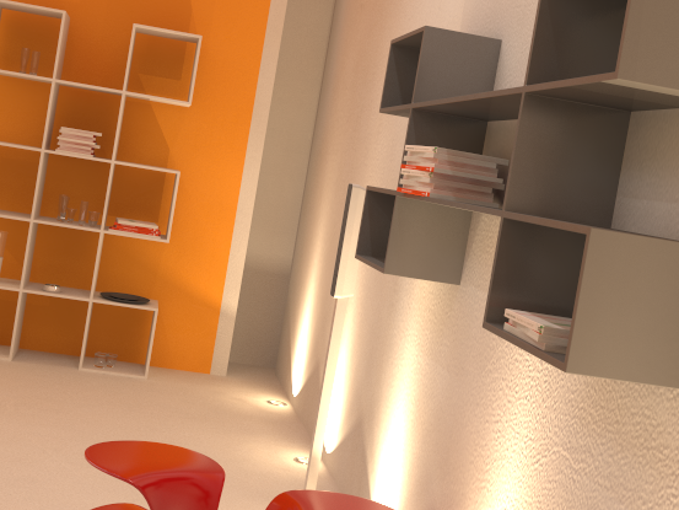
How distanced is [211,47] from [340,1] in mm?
876

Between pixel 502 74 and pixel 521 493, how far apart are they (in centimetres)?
131

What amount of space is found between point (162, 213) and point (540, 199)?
4443 millimetres

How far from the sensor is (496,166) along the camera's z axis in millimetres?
3309

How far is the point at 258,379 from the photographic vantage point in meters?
6.86

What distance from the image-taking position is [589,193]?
2.45 m

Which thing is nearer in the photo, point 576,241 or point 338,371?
point 576,241

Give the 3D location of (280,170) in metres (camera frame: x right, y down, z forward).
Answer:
(-0.39, -0.56, 7.20)

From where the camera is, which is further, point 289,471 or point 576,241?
point 289,471

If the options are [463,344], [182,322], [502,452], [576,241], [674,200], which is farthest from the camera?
[182,322]

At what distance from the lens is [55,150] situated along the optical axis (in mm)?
6066

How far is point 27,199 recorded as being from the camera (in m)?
6.45

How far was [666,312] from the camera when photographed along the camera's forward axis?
6.52ft

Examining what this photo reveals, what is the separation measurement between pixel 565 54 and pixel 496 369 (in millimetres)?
1001

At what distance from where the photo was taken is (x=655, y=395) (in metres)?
2.16

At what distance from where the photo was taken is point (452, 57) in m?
3.42

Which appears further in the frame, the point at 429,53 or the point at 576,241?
the point at 429,53

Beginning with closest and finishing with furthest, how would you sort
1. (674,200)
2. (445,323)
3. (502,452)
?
1. (674,200)
2. (502,452)
3. (445,323)

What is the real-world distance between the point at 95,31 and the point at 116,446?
12.6ft

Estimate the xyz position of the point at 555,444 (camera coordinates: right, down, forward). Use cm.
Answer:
(51, 44, 259)

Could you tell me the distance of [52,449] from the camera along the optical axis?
461 cm

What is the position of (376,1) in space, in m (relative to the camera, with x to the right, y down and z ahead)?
(0.19, -1.31, 5.61)

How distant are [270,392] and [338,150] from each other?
5.03 ft
